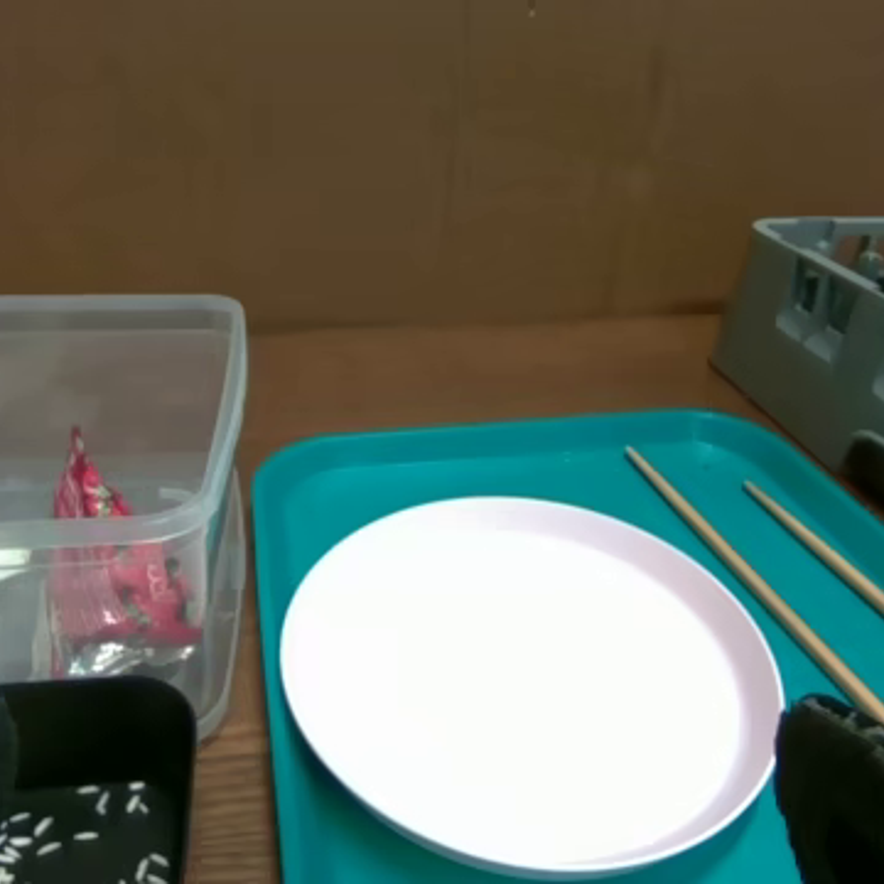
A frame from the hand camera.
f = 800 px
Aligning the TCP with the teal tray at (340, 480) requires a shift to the left.
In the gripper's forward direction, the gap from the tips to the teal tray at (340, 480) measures 306 mm.
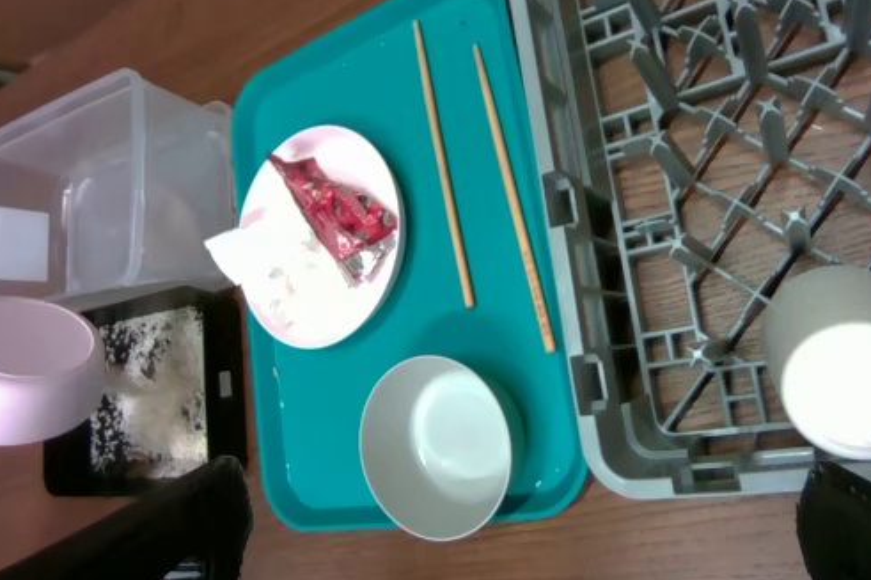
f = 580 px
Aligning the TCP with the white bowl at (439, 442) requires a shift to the left.
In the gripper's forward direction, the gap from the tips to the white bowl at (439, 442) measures 265 mm.
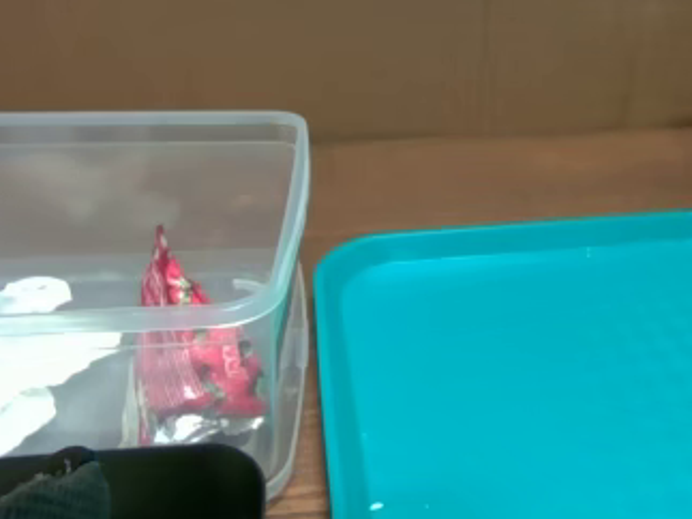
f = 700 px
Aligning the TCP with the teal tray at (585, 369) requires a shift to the right.
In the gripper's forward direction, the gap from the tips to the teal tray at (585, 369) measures 225 mm.
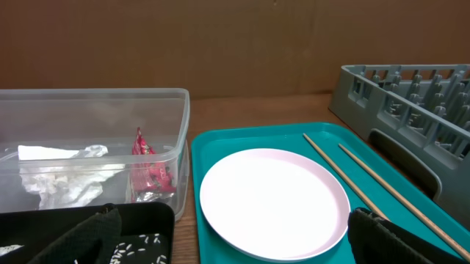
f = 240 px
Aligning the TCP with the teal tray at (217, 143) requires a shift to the left.
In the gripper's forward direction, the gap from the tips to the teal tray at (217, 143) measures 306 mm.
